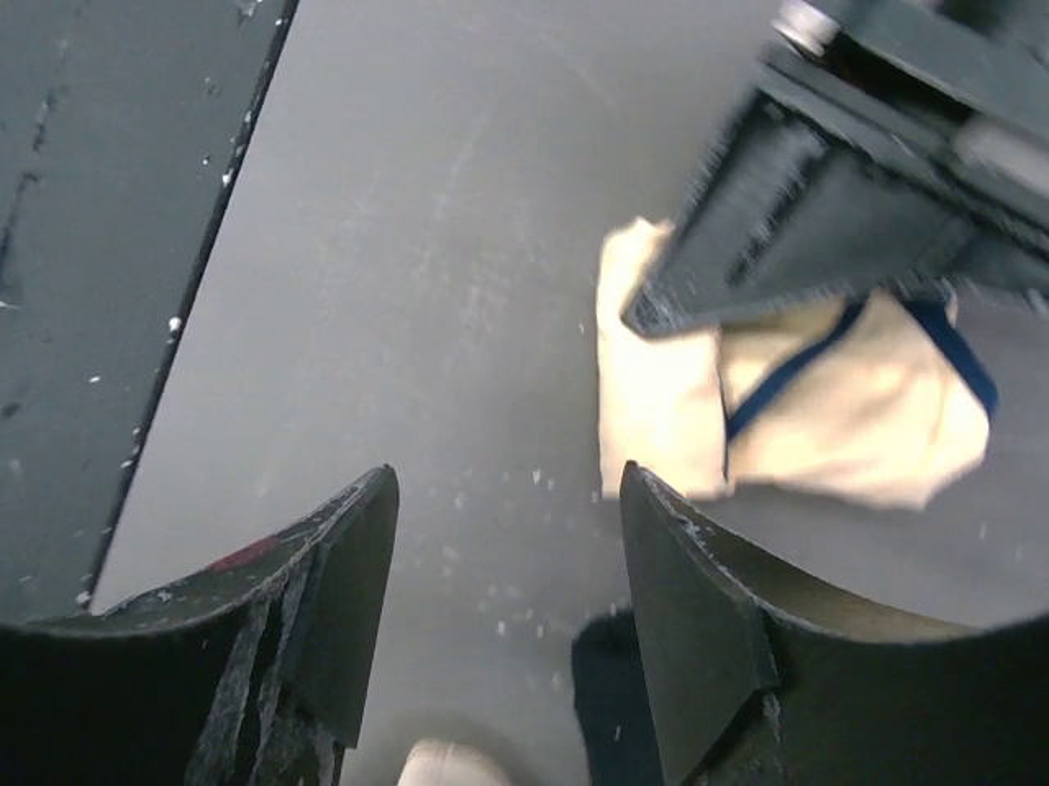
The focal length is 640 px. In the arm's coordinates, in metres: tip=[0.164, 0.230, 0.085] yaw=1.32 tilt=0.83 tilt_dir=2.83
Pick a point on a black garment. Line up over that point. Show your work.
Black garment: pixel (613, 713)
Spot straight below the gripper: (494, 444)
Gap right in the image ≈ 0.038 m
Gap up in the image ≈ -0.084 m
Image right, in the arm's axes = (cos(yaw), sin(yaw)) = (cos(1.32), sin(1.32)) = (0.248, 0.969)
Image up, in the arm's axes = (-sin(yaw), cos(yaw)) = (-0.969, 0.248)
Move = gap right · image right + gap up · image up = 0.038 · (0.248, 0.969) + (-0.084) · (-0.969, 0.248) = (0.091, 0.016) m
Goal = tip + move = (0.164, 0.230) + (0.091, 0.016) = (0.255, 0.246) m
Distance to move = √(0.091² + 0.016²) = 0.092 m
Lined up before the move (within 0.02 m)? 0.092 ≥ 0.02, so no
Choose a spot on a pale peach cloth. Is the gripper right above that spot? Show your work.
Pale peach cloth: pixel (879, 424)
Spot straight below the gripper: (494, 444)
Gap right in the image ≈ 0.126 m
Gap up in the image ≈ 0.009 m
Image right, in the arm's axes = (cos(yaw), sin(yaw)) = (cos(1.32), sin(1.32)) = (0.248, 0.969)
Image up, in the arm's axes = (-sin(yaw), cos(yaw)) = (-0.969, 0.248)
Move = gap right · image right + gap up · image up = 0.126 · (0.248, 0.969) + 0.009 · (-0.969, 0.248) = (0.023, 0.124) m
Goal = tip + move = (0.164, 0.230) + (0.023, 0.124) = (0.187, 0.354) m
Distance to move = √(0.023² + 0.124²) = 0.126 m
Lined up (within 0.02 m)? 0.126 ≥ 0.02, so no
